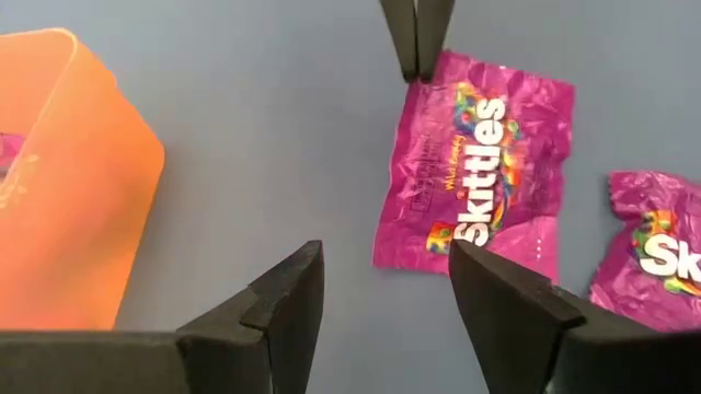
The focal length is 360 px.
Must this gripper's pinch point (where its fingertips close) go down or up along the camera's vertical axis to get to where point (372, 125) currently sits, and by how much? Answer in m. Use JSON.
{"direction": "up", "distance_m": 0.056}

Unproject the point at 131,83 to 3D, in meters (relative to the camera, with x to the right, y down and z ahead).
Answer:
(-0.139, -0.073, 0.221)

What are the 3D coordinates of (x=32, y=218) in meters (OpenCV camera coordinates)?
(-0.105, 0.006, 0.116)

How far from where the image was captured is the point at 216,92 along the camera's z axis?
0.205 m

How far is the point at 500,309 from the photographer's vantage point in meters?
0.076

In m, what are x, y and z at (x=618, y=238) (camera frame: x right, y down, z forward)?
(0.101, 0.014, 0.134)

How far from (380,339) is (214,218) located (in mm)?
95

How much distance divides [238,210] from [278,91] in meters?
0.073

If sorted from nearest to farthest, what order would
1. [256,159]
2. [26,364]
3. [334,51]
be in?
[26,364] → [256,159] → [334,51]

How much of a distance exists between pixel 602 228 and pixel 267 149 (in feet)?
0.499

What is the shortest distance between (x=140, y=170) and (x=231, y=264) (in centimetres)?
6.5

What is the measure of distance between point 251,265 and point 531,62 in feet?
0.550

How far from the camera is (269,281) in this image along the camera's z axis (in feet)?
0.250

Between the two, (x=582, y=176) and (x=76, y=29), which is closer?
(x=582, y=176)

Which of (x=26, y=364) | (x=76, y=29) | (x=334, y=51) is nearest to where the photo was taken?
(x=26, y=364)

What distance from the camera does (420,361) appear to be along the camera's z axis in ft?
0.421

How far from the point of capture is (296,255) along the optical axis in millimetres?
92

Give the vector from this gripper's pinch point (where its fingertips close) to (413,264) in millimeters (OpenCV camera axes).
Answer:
(14, 6, 32)

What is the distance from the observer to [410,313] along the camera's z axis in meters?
0.136

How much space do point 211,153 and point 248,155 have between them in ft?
0.069

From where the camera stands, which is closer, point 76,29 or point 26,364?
point 26,364

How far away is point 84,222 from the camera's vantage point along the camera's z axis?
0.448 feet

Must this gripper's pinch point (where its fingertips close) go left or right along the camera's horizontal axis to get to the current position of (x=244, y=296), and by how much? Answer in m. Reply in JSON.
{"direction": "left", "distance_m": 0.031}

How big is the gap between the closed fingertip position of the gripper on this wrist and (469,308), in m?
0.028

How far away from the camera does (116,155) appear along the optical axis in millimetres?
151

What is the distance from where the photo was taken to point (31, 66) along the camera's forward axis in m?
0.153

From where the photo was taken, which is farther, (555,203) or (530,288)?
(555,203)
